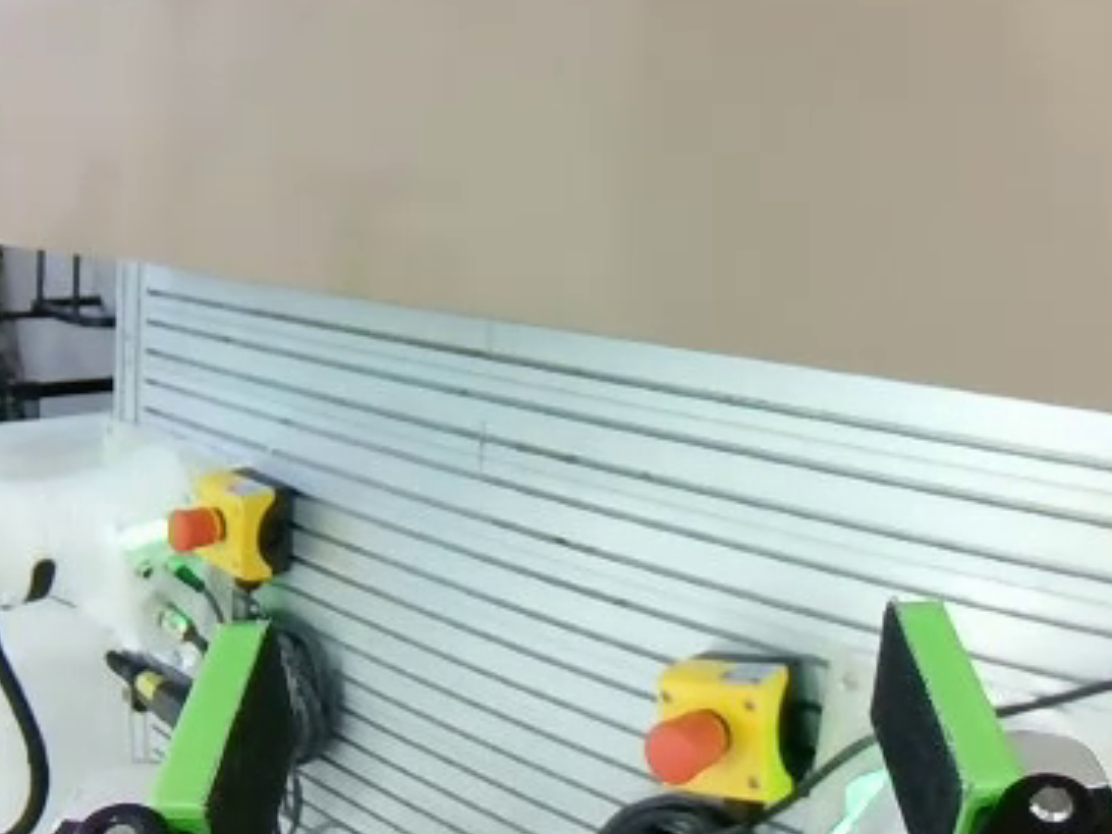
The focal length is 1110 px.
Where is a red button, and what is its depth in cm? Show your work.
Pixel: (682, 743)
Endpoints: (648, 764), (725, 726)
Size in the image = √((725 − 648)² + (764 − 726)²) = 86 px
Physical size ≈ 4.9 cm
Distance from the camera = focal length × physical size ÷ size in the image = 1110 × 4.9 ÷ 86 = 63.2 cm
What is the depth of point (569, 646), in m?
0.764
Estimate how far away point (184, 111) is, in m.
0.780
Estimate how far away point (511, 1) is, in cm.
58.3
